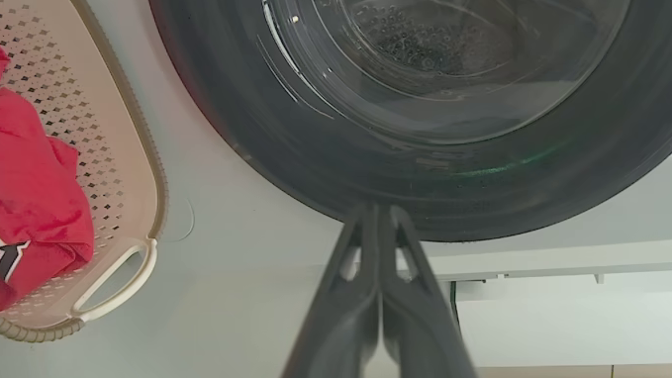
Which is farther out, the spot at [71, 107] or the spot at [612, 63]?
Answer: The spot at [71, 107].
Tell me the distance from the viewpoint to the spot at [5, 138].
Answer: 39.4 centimetres.
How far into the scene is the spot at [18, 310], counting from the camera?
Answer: 42.0 centimetres.
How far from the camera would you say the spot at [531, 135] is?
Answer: 44.2 centimetres.
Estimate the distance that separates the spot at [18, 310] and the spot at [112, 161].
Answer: 15.6 centimetres.
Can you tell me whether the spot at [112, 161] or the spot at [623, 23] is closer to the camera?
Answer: The spot at [623, 23].
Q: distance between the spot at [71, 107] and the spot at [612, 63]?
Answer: 49.6 centimetres.
